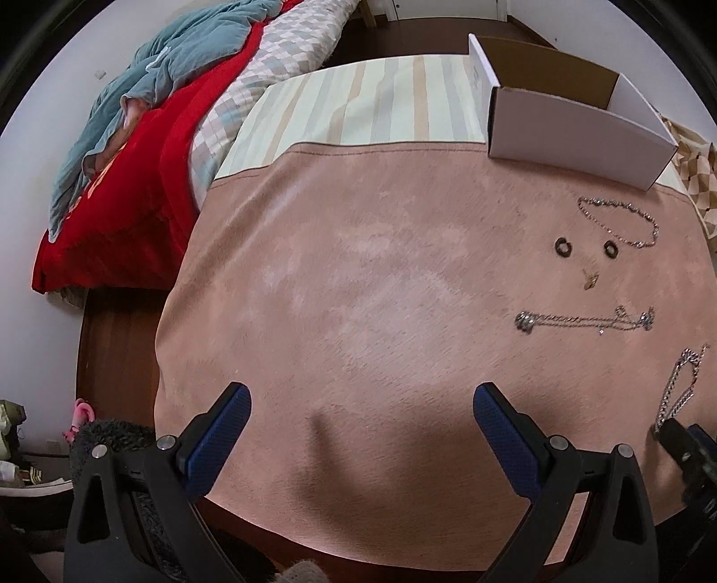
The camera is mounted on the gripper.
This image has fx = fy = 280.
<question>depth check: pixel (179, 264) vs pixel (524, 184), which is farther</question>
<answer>Pixel (179, 264) is the more distant one.</answer>
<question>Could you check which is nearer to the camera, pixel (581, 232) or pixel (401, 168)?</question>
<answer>Pixel (581, 232).</answer>
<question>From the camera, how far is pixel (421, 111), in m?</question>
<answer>About 0.214 m from the camera.</answer>
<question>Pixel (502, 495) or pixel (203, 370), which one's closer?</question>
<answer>The closer one is pixel (502, 495).</answer>
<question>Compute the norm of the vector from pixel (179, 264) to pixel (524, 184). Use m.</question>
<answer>It comes to 0.502 m.</answer>
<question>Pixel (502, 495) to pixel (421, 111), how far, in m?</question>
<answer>I get 0.318 m.</answer>
